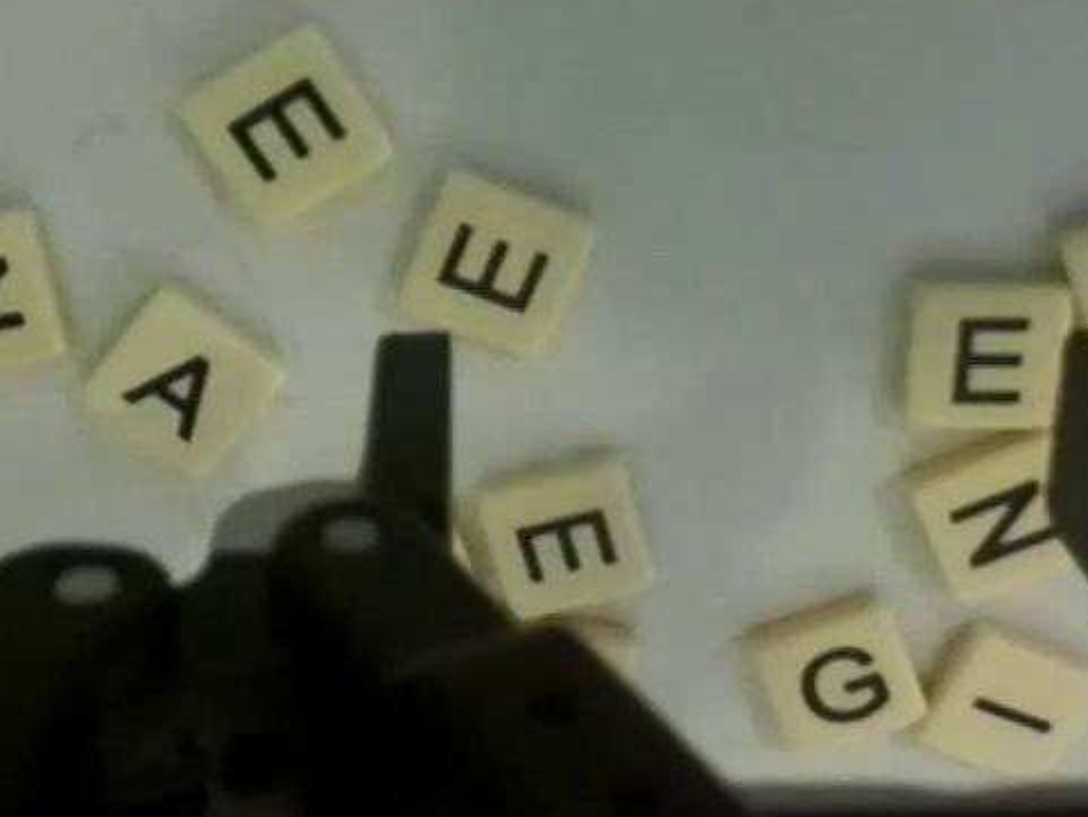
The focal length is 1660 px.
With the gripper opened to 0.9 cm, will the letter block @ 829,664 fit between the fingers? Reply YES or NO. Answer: NO.
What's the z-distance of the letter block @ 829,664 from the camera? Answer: 21.2 cm.
